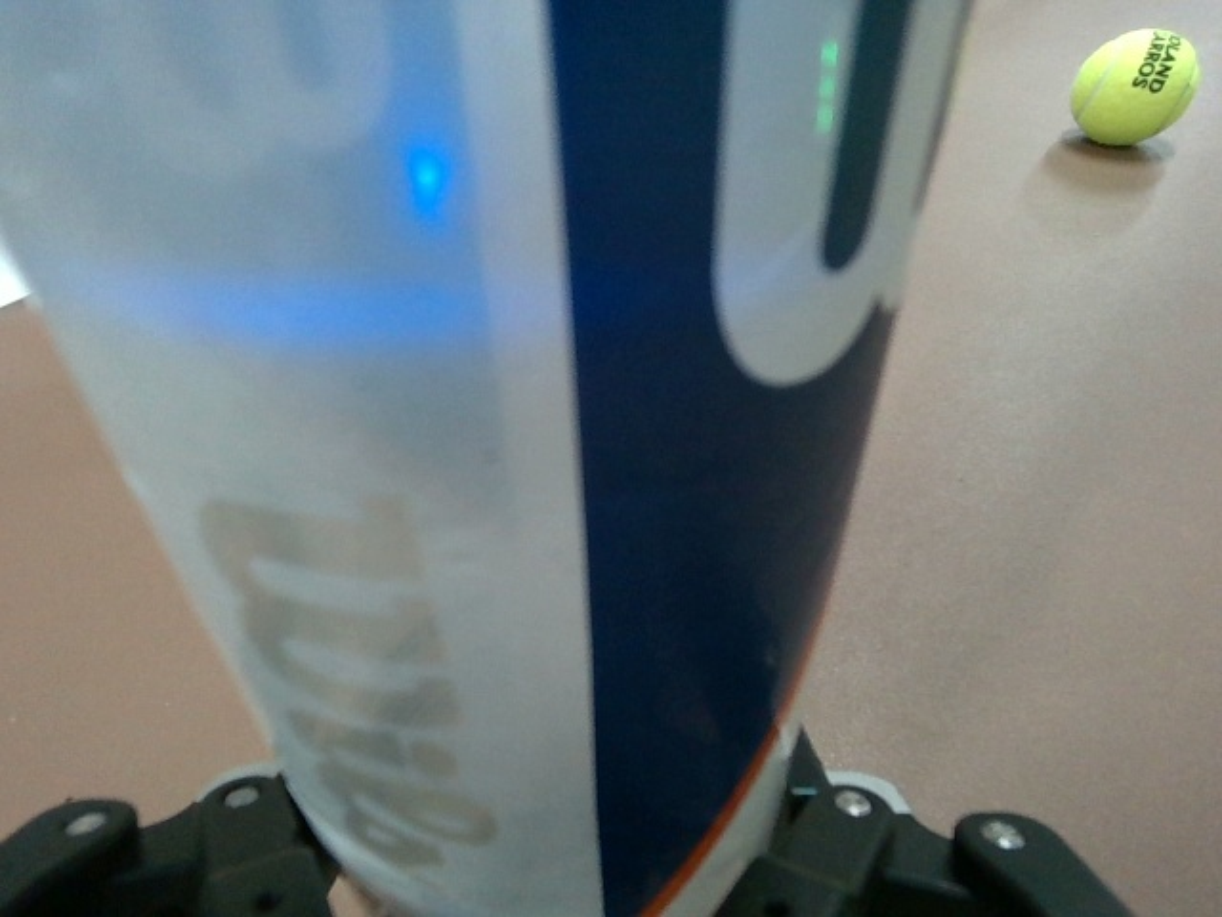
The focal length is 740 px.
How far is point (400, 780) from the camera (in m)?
0.078
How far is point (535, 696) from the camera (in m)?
0.068
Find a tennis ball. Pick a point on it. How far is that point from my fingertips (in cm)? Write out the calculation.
Where the fingertips would meet: at (570, 746), depth ≈ 16.4 cm
Tennis ball: at (1138, 81), depth ≈ 47.6 cm
Ahead = object depth - fingertip depth = 47.6 - 16.4 = 31.2 cm
Right of the fingertips ≈ 34.8 cm
Down from the fingertips ≈ -31.2 cm
Total distance = sqrt(ahead^2 + right^2 + down^2) = sqrt(31.2^2 + 34.8^2 + (-31.2)^2) = 56.2 cm
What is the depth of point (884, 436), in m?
0.297
